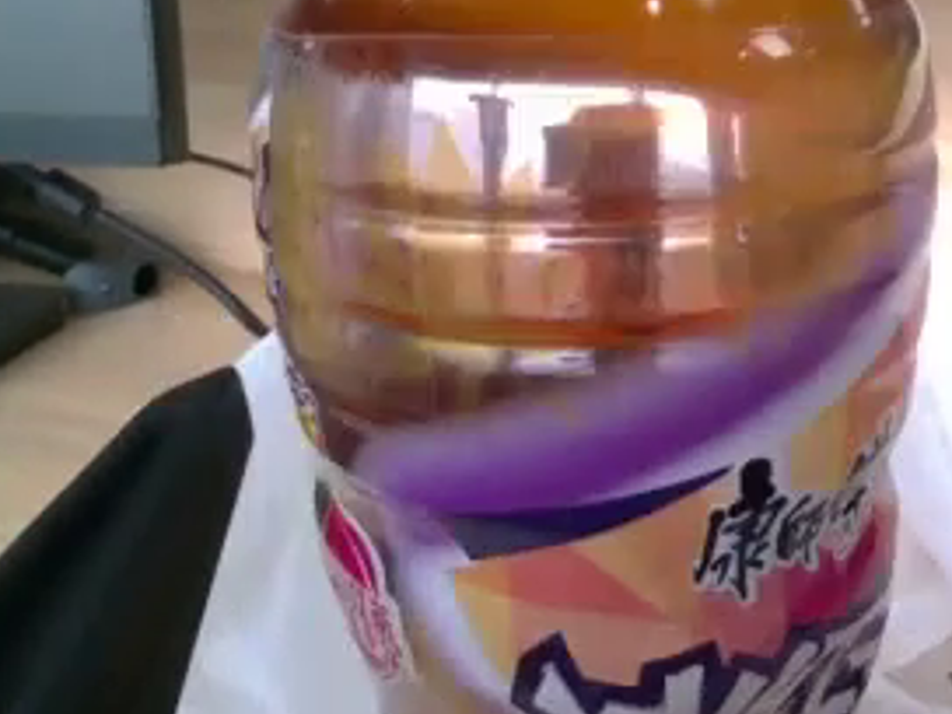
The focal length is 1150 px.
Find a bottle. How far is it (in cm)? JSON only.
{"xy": [596, 201], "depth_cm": 8.8}
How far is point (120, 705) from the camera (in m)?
0.090
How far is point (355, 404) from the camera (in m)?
0.102
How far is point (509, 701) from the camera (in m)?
0.111
